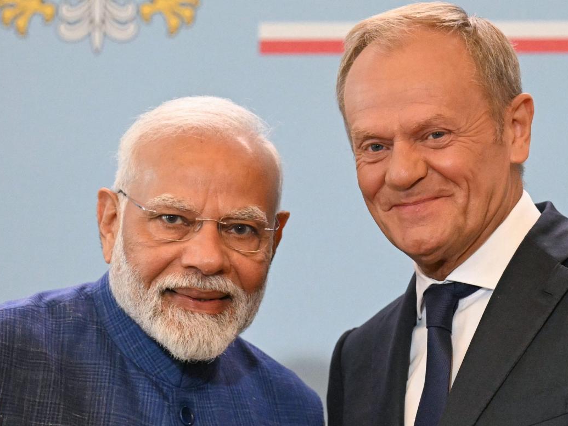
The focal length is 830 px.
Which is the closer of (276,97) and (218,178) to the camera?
(218,178)

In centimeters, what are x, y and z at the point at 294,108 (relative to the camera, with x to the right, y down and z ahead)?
(4, -43, 340)

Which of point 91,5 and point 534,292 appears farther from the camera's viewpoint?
point 91,5

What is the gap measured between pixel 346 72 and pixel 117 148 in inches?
48.9

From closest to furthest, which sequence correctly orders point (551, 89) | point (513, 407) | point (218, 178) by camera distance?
point (513, 407) < point (218, 178) < point (551, 89)

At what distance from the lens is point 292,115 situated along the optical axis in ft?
11.1

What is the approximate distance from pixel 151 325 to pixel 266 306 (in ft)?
2.99

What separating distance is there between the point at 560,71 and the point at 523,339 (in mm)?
1559

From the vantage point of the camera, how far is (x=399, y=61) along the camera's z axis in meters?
2.33

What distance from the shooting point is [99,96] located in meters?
3.44

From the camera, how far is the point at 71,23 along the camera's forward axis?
3.47 meters

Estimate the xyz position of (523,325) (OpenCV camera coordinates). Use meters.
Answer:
(0.62, 0.29, 2.15)

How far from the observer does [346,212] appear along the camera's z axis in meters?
3.36

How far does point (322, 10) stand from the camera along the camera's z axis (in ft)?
11.1

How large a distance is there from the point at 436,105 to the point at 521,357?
27.7 inches

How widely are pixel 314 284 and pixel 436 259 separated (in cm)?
103

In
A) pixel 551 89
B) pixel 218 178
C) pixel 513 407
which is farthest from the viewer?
pixel 551 89

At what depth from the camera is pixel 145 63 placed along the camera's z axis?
3449mm

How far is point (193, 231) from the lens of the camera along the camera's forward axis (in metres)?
2.52

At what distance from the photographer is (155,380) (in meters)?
2.55

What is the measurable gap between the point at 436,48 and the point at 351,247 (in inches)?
46.7

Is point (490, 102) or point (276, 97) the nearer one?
point (490, 102)

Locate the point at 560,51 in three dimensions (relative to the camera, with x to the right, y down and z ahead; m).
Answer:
(1.11, -0.65, 3.32)
